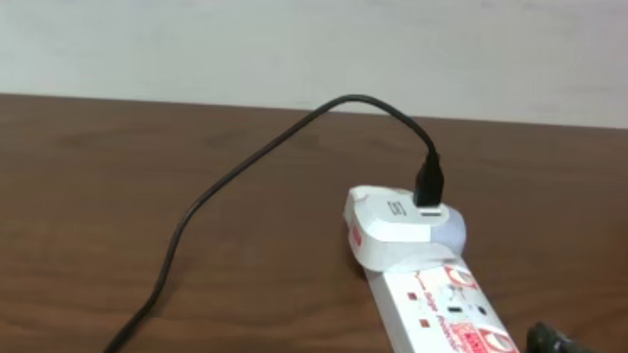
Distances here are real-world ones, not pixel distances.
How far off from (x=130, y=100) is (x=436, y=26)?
13.37 inches

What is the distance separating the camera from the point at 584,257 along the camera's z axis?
1.482 feet

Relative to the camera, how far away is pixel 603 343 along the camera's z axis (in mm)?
368

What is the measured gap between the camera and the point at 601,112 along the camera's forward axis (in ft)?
2.282

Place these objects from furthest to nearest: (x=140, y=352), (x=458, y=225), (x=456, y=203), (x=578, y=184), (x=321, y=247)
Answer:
(x=578, y=184), (x=456, y=203), (x=321, y=247), (x=458, y=225), (x=140, y=352)

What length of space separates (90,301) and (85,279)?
2.1cm

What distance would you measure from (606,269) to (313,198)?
22.5cm

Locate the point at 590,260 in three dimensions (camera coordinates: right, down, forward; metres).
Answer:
(0.206, 0.064, 0.448)

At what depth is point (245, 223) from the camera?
1.364ft

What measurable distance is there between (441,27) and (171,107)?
30.2cm

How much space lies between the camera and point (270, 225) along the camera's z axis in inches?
16.44

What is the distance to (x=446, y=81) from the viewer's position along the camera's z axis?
644 mm

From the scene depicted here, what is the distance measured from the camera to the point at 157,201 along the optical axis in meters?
0.425

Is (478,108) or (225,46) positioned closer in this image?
(225,46)

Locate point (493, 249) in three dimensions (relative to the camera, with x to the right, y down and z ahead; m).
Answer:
(0.135, 0.056, 0.442)

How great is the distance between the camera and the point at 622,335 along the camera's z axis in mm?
379

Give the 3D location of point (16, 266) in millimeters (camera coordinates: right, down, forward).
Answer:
(-197, 59, 336)

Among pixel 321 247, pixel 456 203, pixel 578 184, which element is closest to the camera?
pixel 321 247

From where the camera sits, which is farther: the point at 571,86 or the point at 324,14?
the point at 571,86

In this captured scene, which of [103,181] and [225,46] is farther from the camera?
[225,46]

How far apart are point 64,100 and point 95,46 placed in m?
0.069

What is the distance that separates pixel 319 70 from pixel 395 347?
1.189 ft

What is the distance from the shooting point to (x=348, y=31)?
1.952ft
